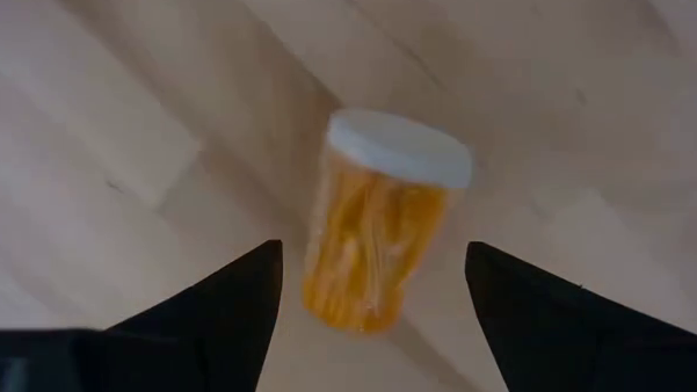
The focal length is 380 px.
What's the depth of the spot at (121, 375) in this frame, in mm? It's about 40 mm away.
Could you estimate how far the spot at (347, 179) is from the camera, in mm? Somewhere near 118 mm.
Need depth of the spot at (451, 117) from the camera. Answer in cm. 14.0 cm or so.
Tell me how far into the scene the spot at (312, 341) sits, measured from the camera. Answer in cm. It's 18.1 cm away.
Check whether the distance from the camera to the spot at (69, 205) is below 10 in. Yes.
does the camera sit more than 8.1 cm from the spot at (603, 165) Yes.
